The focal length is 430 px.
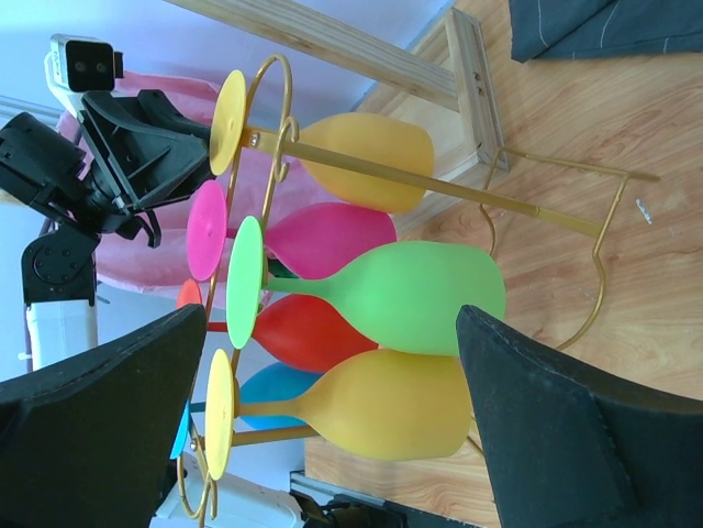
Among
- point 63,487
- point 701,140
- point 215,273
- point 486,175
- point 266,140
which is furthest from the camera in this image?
point 486,175

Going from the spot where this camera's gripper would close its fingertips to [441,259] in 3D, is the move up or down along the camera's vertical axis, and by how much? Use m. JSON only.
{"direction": "up", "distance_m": 0.021}

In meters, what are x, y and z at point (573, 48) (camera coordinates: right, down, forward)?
(0.230, -0.216, 0.431)

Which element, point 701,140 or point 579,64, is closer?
point 701,140

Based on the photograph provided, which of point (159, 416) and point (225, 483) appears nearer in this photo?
point (159, 416)

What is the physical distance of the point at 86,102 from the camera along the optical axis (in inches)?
13.53

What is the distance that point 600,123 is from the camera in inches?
16.56

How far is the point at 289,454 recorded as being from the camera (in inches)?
37.16

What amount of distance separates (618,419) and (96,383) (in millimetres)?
94

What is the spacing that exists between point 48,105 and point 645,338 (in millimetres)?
1045

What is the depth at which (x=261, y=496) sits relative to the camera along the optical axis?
0.56 m

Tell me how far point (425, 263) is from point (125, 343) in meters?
0.20

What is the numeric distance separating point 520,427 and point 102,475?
0.301 ft

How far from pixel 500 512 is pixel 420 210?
1.686 feet

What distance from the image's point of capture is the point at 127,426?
9.8cm

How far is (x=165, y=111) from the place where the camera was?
1.223 ft

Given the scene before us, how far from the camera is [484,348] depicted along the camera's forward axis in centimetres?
12.2

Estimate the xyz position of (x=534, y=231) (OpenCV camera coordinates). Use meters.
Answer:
(0.206, -0.033, 0.472)

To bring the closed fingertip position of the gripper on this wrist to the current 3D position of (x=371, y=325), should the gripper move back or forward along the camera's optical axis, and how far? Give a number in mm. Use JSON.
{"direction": "forward", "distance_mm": 115}

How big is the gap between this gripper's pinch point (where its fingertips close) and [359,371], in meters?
0.15

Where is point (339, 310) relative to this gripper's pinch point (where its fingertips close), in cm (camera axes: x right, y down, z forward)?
(0.1, 1.1, 11.9)

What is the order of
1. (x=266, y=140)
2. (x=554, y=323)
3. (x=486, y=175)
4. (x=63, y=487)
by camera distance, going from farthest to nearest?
(x=486, y=175), (x=554, y=323), (x=266, y=140), (x=63, y=487)

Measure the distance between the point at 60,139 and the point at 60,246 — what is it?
0.10 metres

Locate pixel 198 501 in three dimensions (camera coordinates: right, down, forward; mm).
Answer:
(-168, 269, 475)

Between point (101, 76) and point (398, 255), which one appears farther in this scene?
point (101, 76)

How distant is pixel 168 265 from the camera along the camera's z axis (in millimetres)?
644

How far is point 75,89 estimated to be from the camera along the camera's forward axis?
0.36 m
